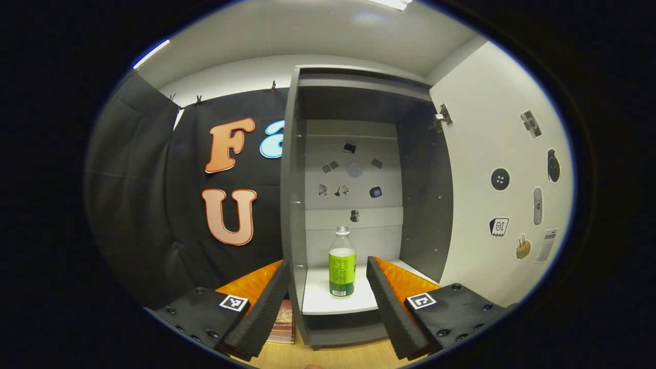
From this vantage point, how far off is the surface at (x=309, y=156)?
575 mm or so.
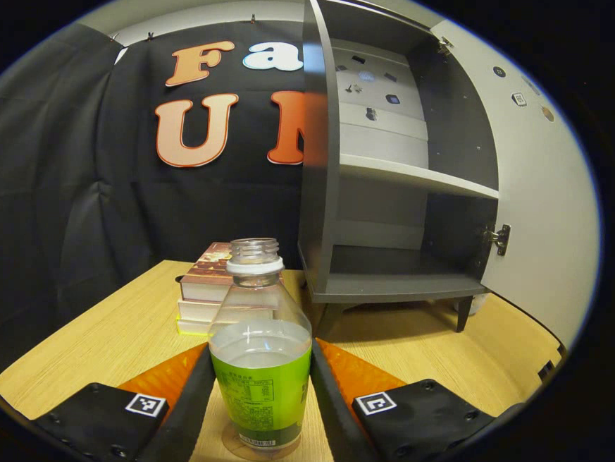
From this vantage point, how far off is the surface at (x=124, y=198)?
676 mm or so.
